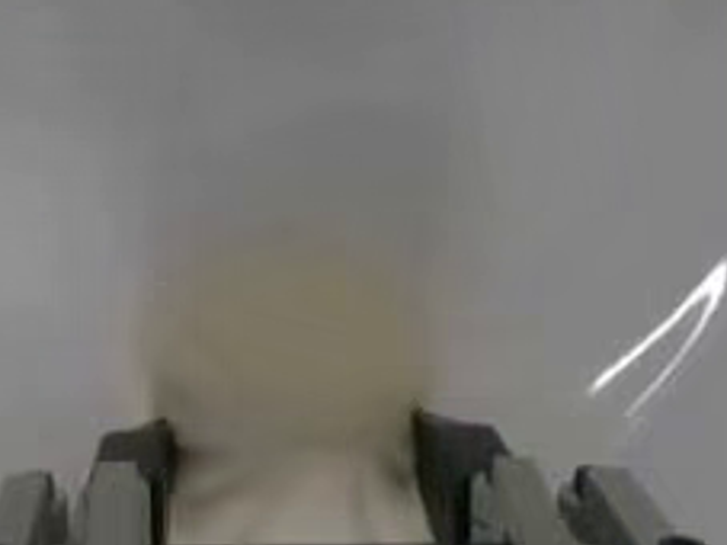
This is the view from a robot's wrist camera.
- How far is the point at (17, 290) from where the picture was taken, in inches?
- 8.9 in
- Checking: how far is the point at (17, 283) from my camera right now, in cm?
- 22.6 cm
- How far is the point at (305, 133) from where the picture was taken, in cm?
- 24.3 cm
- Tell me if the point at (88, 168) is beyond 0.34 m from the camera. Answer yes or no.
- no
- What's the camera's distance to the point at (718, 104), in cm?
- 27.9 cm
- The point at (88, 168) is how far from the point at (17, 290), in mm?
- 31 mm
